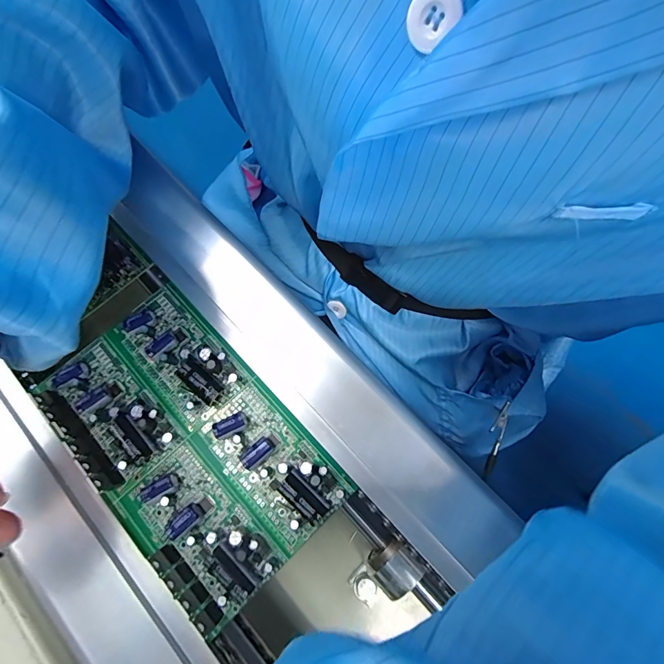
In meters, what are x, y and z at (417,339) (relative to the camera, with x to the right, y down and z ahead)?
(0.075, 0.007, 0.351)

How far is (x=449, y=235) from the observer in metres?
0.241

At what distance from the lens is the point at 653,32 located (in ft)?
0.318

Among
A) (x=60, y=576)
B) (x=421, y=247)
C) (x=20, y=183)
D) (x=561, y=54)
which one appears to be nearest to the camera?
(x=561, y=54)

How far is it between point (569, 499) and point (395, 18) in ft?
1.253

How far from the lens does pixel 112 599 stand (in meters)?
0.202

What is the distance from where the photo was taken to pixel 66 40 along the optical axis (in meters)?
0.177

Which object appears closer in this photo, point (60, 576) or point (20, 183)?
point (20, 183)

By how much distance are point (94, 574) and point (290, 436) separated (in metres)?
0.121

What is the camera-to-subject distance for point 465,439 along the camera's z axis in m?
0.414

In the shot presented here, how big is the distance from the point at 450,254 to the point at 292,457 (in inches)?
6.07

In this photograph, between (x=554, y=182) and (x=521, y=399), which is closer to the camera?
(x=554, y=182)

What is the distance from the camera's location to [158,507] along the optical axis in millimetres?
208

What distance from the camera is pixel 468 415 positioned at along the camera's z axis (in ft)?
1.290

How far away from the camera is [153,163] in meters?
0.258

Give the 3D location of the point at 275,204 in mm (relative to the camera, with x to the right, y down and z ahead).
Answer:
(-54, -122, 385)

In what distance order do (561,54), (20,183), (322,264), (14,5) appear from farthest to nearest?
(322,264) → (14,5) → (20,183) → (561,54)

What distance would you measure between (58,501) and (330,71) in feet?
0.837

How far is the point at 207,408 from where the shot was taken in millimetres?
224

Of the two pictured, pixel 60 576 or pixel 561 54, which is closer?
pixel 561 54

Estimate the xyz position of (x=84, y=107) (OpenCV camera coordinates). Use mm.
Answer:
(-123, -112, 200)

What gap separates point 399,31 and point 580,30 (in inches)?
2.72

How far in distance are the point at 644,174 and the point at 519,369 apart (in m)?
0.250
